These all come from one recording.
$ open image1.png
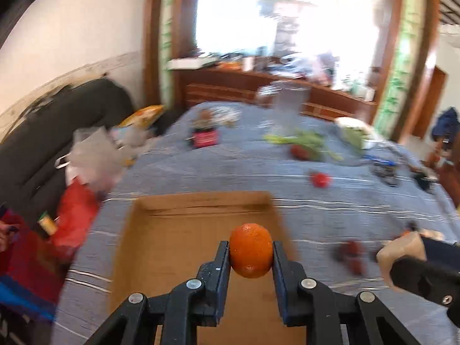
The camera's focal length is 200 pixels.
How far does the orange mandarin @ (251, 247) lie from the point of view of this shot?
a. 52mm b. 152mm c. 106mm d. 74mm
c

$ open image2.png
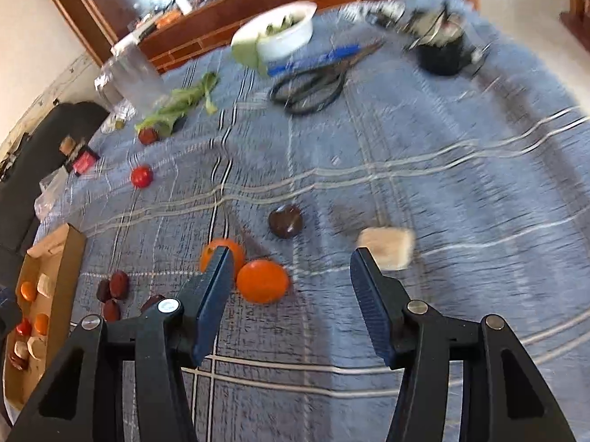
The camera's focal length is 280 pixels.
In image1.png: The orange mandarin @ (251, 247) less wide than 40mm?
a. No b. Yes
b

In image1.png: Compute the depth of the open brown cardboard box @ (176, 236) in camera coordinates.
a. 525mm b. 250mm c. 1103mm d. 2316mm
b

